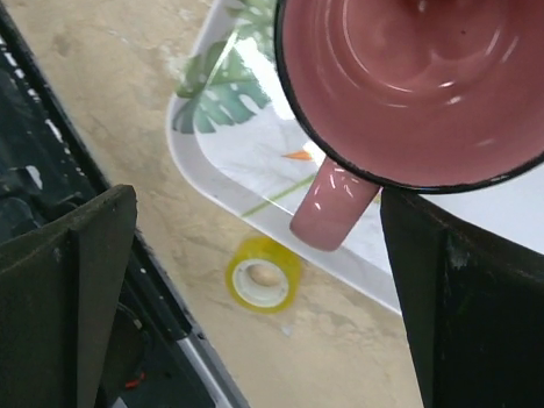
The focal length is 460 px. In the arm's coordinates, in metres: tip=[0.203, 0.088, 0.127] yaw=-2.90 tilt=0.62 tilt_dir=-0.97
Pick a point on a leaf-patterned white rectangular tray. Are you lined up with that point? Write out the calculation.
Leaf-patterned white rectangular tray: at (242, 149)
Going straight down, the gripper lands at: (312, 107)
Gap right in the image ~ -0.041 m
Gap up in the image ~ -0.027 m
Image right, in the arm's axes = (cos(yaw), sin(yaw)) = (cos(-2.90), sin(-2.90)) = (-0.971, -0.239)
Image up, in the arm's axes = (-sin(yaw), cos(yaw)) = (0.239, -0.971)
Move = gap right * image right + gap up * image up = -0.041 * (-0.971, -0.239) + (-0.027) * (0.239, -0.971) = (0.033, 0.036) m
Goal = tip + move = (0.203, 0.088) + (0.033, 0.036) = (0.236, 0.124) m
Length of the move = sqrt(0.033**2 + 0.036**2) = 0.049 m
Lined up (within 0.02 m)? 0.049 >= 0.02, so no
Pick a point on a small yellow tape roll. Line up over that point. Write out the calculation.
Small yellow tape roll: at (265, 271)
Going straight down, the gripper lands at: (312, 107)
Gap right in the image ~ -0.028 m
Gap up in the image ~ -0.112 m
Image right, in the arm's axes = (cos(yaw), sin(yaw)) = (cos(-2.90), sin(-2.90)) = (-0.971, -0.239)
Image up, in the arm's axes = (-sin(yaw), cos(yaw)) = (0.239, -0.971)
Move = gap right * image right + gap up * image up = -0.028 * (-0.971, -0.239) + (-0.112) * (0.239, -0.971) = (0.000, 0.115) m
Goal = tip + move = (0.203, 0.088) + (0.000, 0.115) = (0.203, 0.203) m
Length of the move = sqrt(0.000**2 + 0.115**2) = 0.115 m
Lined up before moving (within 0.02 m)? 0.115 >= 0.02, so no
